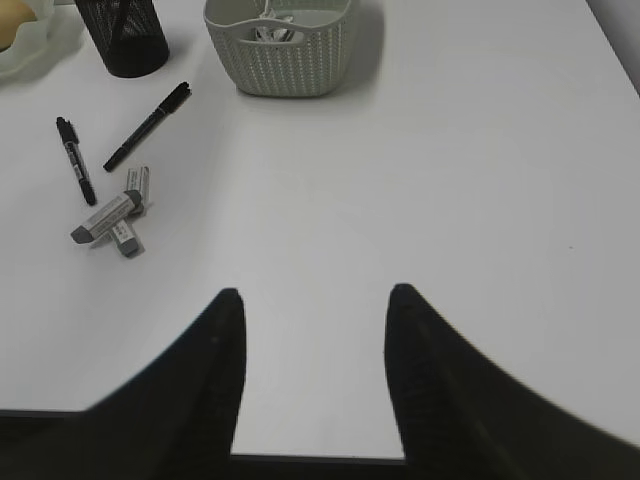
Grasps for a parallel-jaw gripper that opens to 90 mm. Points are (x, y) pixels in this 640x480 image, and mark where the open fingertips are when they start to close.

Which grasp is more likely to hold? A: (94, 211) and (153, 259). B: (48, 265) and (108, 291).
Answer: A

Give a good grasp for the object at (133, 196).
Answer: [[72, 250], [154, 202]]

